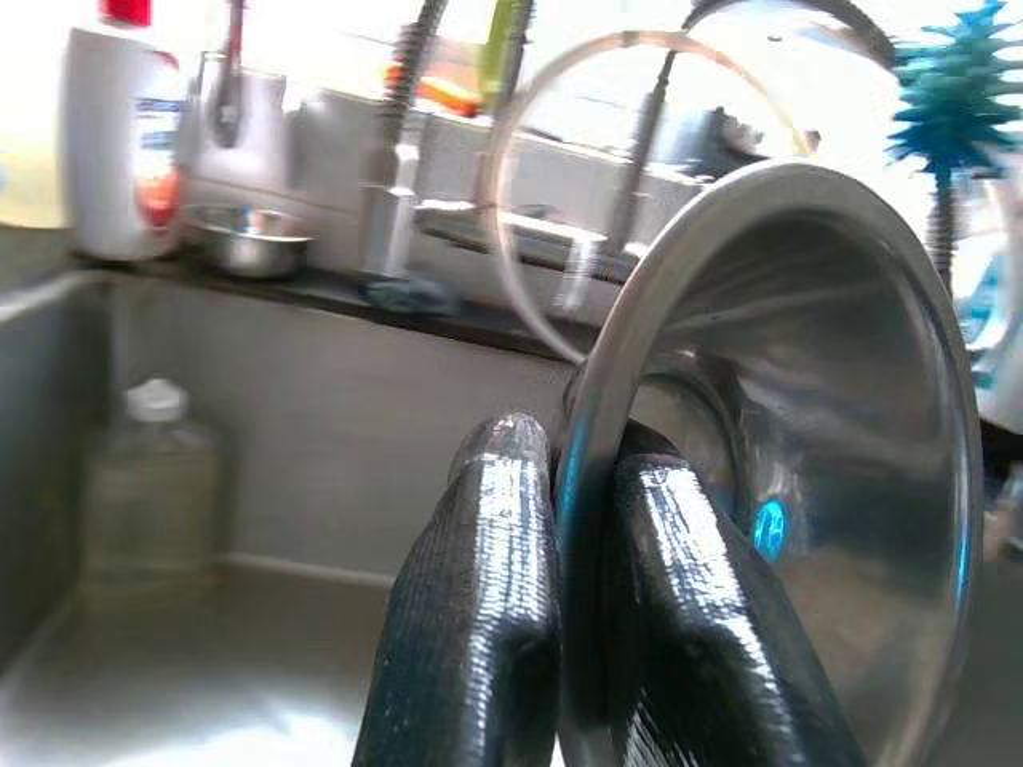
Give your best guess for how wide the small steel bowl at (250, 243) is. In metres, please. My estimate is 0.08m.
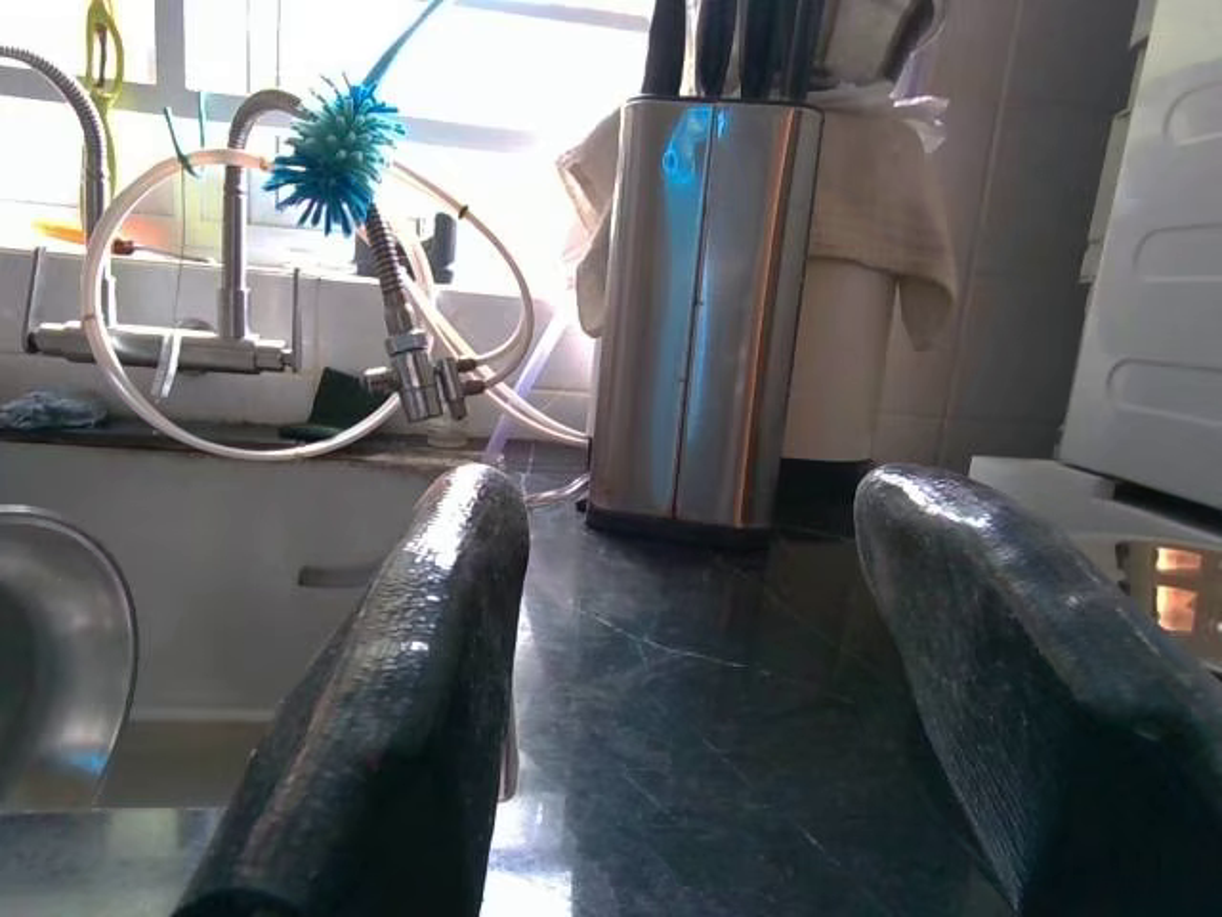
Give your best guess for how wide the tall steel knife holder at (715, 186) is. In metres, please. My estimate is 0.10m.
